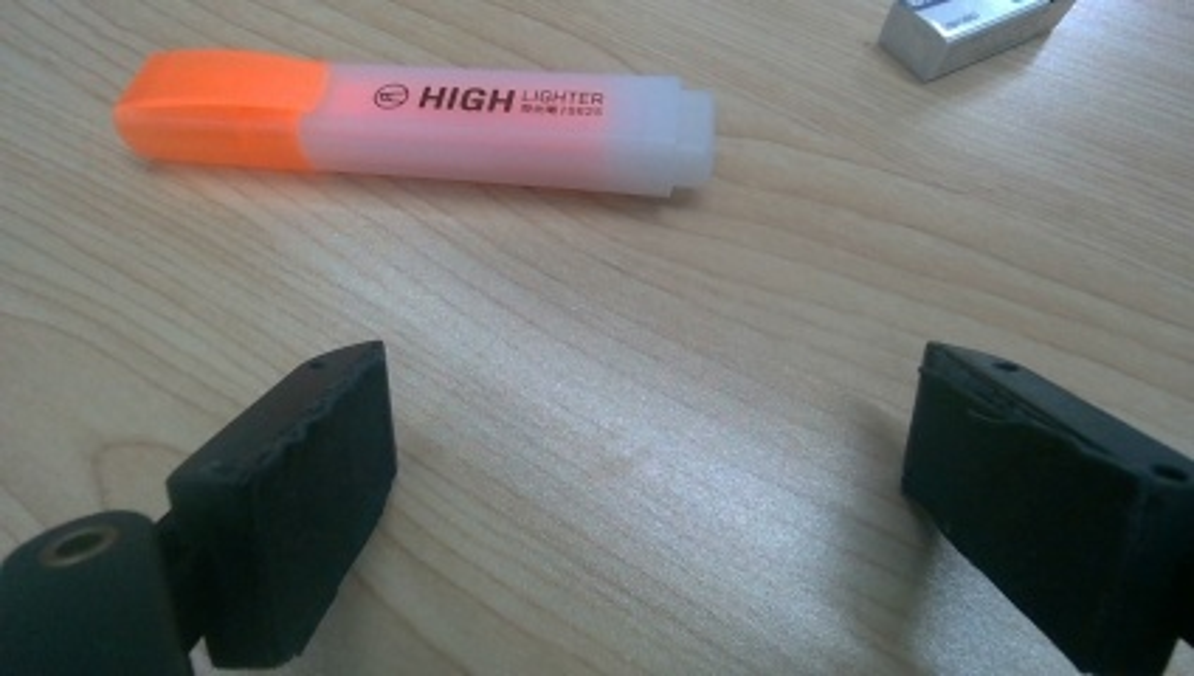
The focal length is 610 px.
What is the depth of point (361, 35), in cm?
15.2
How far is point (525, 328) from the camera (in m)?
0.11
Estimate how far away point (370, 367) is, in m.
0.08
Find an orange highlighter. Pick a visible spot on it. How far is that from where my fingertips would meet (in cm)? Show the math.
Where the fingertips would meet: at (644, 373), depth ~ 11.2 cm
Orange highlighter: at (409, 119), depth ~ 11.9 cm
Forward = object depth - fingertip depth = 11.9 - 11.2 = 0.7 cm
Right of the fingertips ~ -4.5 cm
Down from the fingertips ~ -4.9 cm
Distance = sqrt(forward**2 + right**2 + down**2) = sqrt(0.7**2 + (-4.5)**2 + (-4.9)**2) = 6.7 cm
